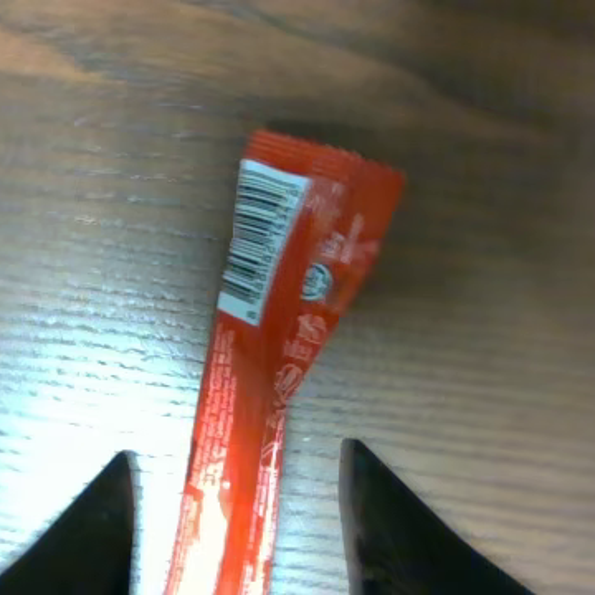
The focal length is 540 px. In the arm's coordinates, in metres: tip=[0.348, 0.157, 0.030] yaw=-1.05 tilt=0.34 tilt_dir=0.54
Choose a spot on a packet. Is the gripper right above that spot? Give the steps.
Packet: at (316, 192)
Going straight down, the gripper lands at: (228, 446)
Offset right in the image ~ 0.017 m
Offset up in the image ~ 0.054 m
Image right, in the arm's axes = (cos(yaw), sin(yaw)) = (cos(-1.05), sin(-1.05)) = (0.498, -0.867)
Image up, in the arm's axes = (-sin(yaw), cos(yaw)) = (0.867, 0.498)
Move = offset right * image right + offset up * image up = 0.017 * (0.498, -0.867) + 0.054 * (0.867, 0.498) = (0.055, 0.012) m
New position = tip + move = (0.348, 0.157) + (0.055, 0.012) = (0.403, 0.169) m
Distance to move = sqrt(0.055**2 + 0.012**2) = 0.056 m
Lined up (within 0.02 m)? 0.056 >= 0.02, so no
